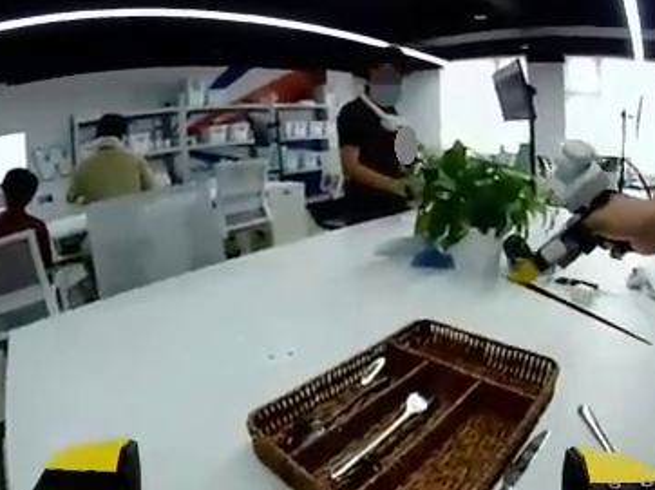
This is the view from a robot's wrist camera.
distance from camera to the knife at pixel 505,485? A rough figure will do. 0.32 m
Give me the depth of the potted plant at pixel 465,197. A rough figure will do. 0.85 m
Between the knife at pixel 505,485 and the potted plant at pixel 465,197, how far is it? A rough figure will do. 0.66 m
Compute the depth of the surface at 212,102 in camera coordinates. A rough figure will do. 5.20 m
